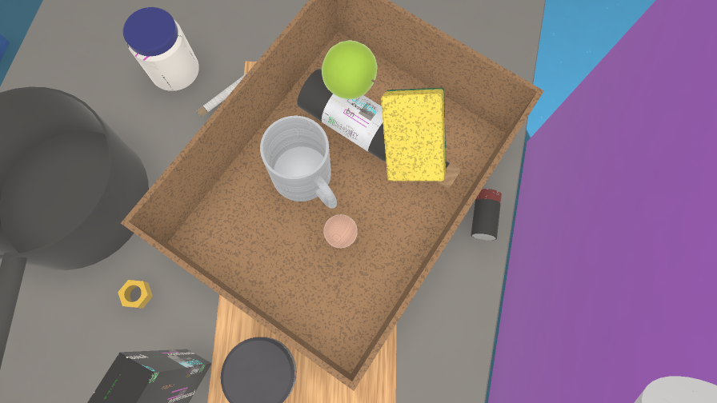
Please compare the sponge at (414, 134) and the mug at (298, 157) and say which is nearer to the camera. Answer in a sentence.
Weighing the sponge at (414, 134) against the mug at (298, 157) for camera distance, the nearer is the sponge.
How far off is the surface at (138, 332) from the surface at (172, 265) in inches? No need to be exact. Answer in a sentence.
Measured point to point, the surface at (172, 265) and the surface at (138, 332) are 4 inches apart.
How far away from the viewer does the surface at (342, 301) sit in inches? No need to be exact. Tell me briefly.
The surface at (342, 301) sits 24 inches from the camera.
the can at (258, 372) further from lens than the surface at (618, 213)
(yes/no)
no
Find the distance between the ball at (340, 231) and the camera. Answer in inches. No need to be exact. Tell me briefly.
The camera depth at the ball at (340, 231) is 24 inches.
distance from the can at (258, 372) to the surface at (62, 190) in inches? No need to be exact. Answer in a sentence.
Measured point to point, the can at (258, 372) and the surface at (62, 190) are 14 inches apart.
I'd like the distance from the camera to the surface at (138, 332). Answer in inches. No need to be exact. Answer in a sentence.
The estimated depth of the surface at (138, 332) from the camera is 24 inches.
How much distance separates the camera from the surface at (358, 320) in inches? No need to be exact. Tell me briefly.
The camera depth at the surface at (358, 320) is 24 inches.
